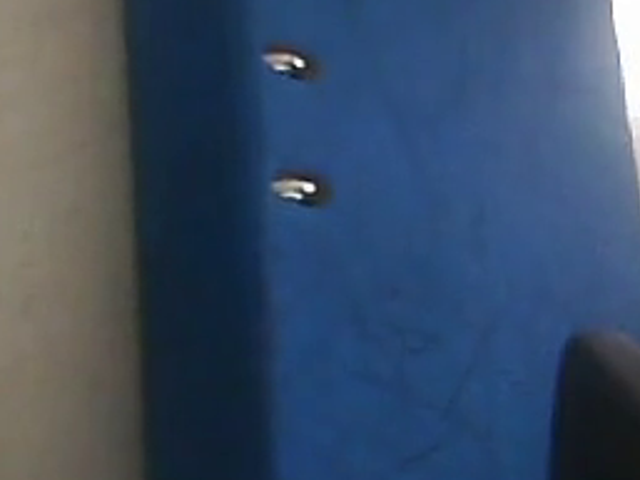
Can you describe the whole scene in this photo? A large blue surface fills most of the view, with a darker blue strip along its left side and two shiny metal studs near that edge. A plain beige-grey surface runs down the far left. A dark rounded shape, probably part of the gripper, pokes in at the lower right, and there is a bright patch at the upper right.
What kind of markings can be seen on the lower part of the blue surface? Faint dark scratches or scuffs
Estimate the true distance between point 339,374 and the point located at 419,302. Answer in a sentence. The vector from point 339,374 to the point located at 419,302 has a length of 2.4 cm.
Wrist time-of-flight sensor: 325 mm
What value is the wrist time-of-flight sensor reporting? The wrist time-of-flight sensor reports 325 mm.
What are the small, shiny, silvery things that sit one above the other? Metal studs or rivets
